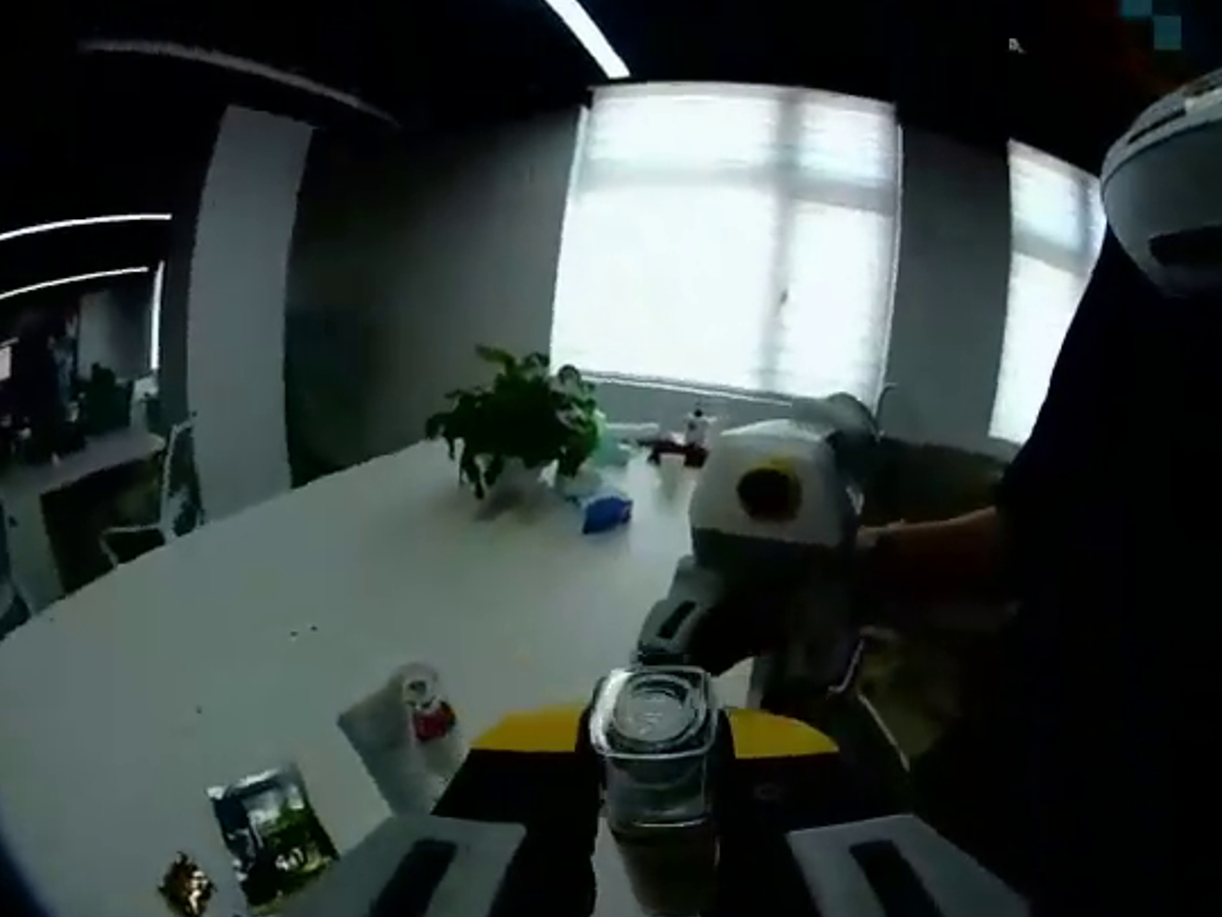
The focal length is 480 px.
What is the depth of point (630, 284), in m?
2.42
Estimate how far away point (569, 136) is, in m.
2.19
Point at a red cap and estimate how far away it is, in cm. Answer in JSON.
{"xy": [440, 721], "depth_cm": 30.8}
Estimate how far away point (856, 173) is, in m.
1.94
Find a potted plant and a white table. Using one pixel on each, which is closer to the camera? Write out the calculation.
Potted plant: pixel (517, 420), depth ≈ 101.2 cm
White table: pixel (263, 630), depth ≈ 50.6 cm
Depths: 50.6 < 101.2
Closer: white table
